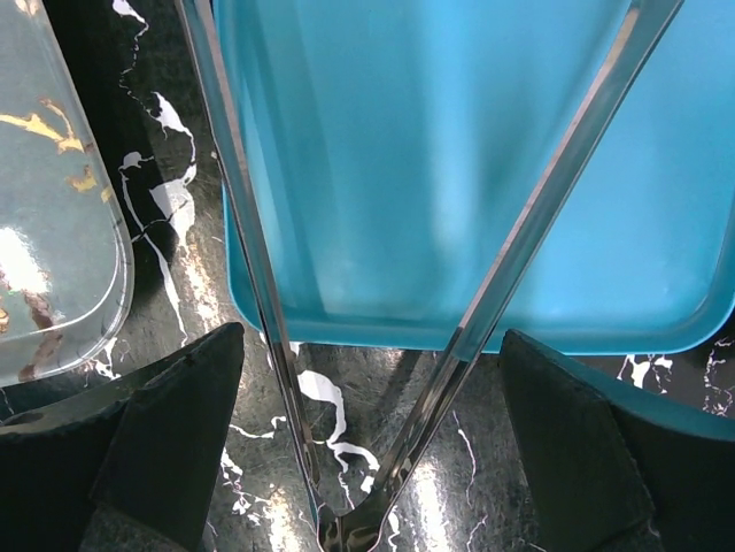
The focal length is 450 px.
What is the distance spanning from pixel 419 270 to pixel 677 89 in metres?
0.11

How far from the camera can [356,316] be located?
172 millimetres

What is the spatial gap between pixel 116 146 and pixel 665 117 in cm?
18.8

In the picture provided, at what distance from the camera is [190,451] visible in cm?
11.0

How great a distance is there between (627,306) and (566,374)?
0.09 meters

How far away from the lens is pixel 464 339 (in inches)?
6.87

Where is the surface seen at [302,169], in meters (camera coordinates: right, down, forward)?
(-0.024, -0.038, 0.153)

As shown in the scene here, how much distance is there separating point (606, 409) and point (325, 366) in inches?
4.55

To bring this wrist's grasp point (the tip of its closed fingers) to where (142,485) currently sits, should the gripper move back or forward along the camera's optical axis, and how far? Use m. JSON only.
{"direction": "back", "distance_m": 0.061}

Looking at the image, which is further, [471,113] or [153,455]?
[471,113]

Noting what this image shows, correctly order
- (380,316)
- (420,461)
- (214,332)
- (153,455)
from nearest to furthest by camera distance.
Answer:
1. (153,455)
2. (214,332)
3. (380,316)
4. (420,461)

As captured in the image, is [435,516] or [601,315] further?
[435,516]

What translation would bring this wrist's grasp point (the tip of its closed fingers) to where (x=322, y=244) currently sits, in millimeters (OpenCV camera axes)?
(-16, -32, 13)

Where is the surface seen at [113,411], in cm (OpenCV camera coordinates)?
(-4.8, 2.4, 8.2)

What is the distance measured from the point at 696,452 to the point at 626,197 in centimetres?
12.5

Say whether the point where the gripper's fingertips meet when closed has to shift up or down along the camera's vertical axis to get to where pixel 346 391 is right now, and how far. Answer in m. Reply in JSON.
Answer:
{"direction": "down", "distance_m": 0.026}

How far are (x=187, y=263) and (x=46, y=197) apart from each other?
5.0 cm

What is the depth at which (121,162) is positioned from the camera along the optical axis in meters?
0.15

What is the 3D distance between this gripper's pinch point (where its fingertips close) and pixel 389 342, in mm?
25

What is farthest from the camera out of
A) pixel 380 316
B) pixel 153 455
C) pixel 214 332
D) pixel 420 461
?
pixel 420 461

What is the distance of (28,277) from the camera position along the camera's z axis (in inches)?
6.23

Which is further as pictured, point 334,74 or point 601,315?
point 601,315

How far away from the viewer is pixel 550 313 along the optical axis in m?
0.17

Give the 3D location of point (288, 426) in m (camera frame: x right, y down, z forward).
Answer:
(-0.035, 0.061, 0.188)

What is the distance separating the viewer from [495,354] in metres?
0.18

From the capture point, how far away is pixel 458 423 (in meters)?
0.19

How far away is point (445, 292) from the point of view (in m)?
0.17
